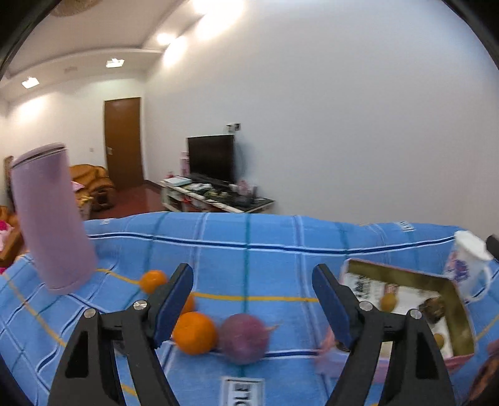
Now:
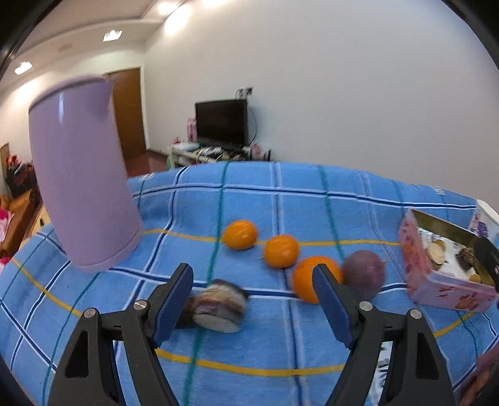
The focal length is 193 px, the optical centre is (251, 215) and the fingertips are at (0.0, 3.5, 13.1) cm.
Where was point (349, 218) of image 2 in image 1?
[268, 272]
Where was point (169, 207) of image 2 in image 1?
[115, 250]
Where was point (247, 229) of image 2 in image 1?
[157, 279]
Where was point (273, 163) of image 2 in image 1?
[209, 212]
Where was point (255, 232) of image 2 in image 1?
[165, 282]
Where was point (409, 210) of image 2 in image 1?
[346, 261]
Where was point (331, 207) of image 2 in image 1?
[249, 260]
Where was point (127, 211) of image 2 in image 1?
[82, 250]
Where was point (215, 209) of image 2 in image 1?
[145, 256]
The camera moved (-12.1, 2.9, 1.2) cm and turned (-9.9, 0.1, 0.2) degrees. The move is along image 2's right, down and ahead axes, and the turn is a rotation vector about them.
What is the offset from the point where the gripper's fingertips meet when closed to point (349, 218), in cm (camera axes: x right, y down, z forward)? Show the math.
In image 1: (268, 272)
Lens distortion: too large to triangulate
Estimated depth: about 25.8 cm
Right of the camera: about 14.5 cm
Down from the camera: about 0.4 cm
From the fingertips = (right, down, depth) - fingertips = (14.5, 0.4, 25.8) - (0.0, 3.5, 13.1) = (14.5, -3.1, 12.7) cm
Would the fingertips close on that exact spot? no
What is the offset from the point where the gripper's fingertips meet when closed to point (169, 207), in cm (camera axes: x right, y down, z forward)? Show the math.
In image 1: (115, 250)
Lens distortion: too large to triangulate
Estimated depth: about 27.4 cm
Right of the camera: about -12.5 cm
Down from the camera: about -1.2 cm
From the fingertips = (right, down, depth) - fingertips = (-12.5, -1.2, 27.4) - (0.0, 3.5, 13.1) = (-12.5, -4.7, 14.3) cm
Would the fingertips close on that exact spot? no
